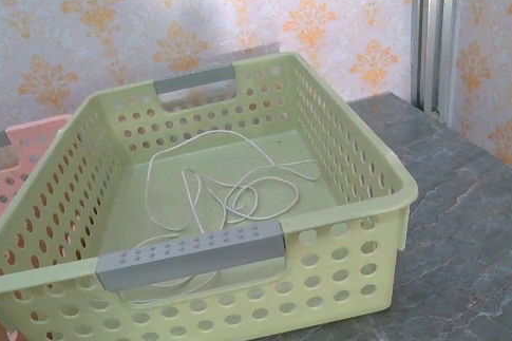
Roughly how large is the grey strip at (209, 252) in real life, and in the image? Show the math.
Real span ≈ 7.8 cm
Opposite edges: (98, 276), (282, 237)
Apparent span = √((282 − 98)² + (276 − 237)²) = 188 px
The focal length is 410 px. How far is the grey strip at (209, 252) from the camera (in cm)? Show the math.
Distance = focal length × real span / apparent span = 410 × 7.8 / 188 = 17.0 cm
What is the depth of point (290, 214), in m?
0.323
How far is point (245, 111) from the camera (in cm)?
43.0
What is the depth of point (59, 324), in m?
0.197
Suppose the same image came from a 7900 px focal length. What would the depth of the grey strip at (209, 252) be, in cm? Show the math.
Distance = focal length × real span / apparent span = 7900 × 7.8 / 188 = 327.8 cm
